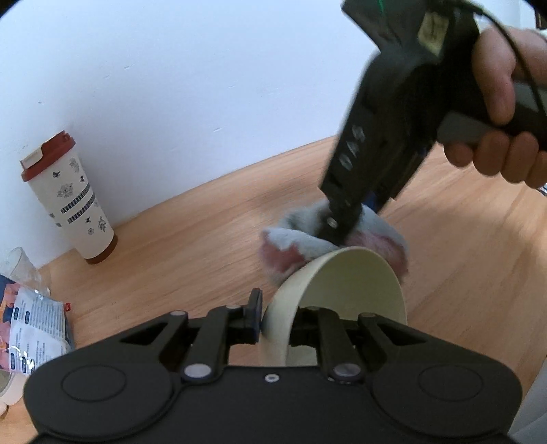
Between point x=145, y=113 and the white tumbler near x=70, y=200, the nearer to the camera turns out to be the white tumbler near x=70, y=200.
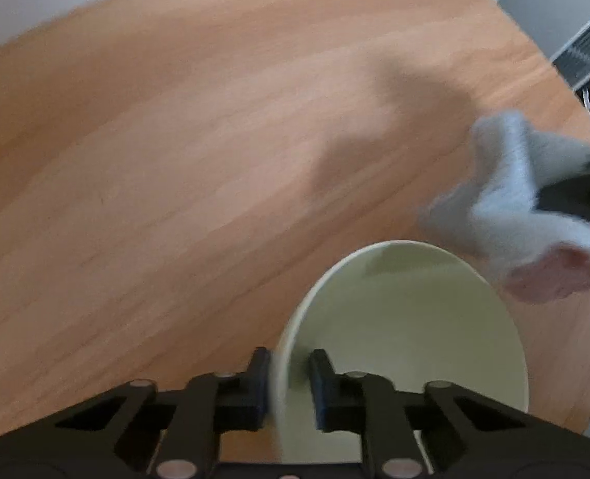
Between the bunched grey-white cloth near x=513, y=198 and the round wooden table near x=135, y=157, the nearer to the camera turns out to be the bunched grey-white cloth.
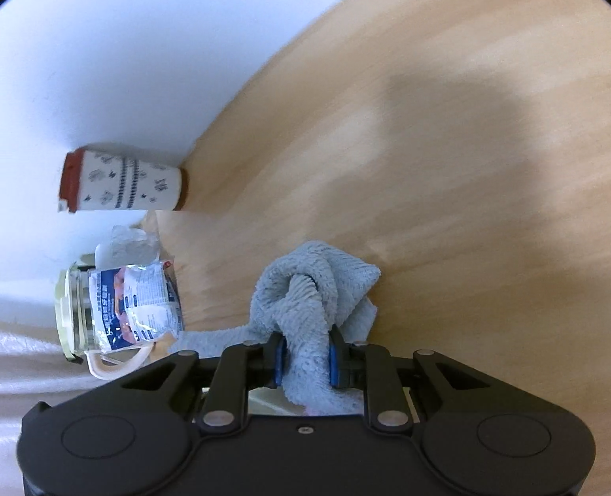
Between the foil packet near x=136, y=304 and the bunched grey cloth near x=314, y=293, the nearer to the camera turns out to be the bunched grey cloth.
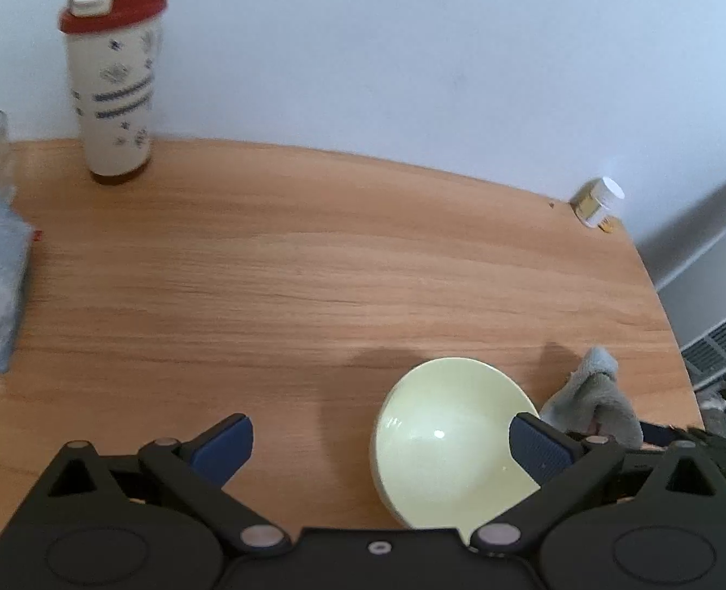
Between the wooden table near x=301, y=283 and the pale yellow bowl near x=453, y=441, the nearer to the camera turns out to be the pale yellow bowl.
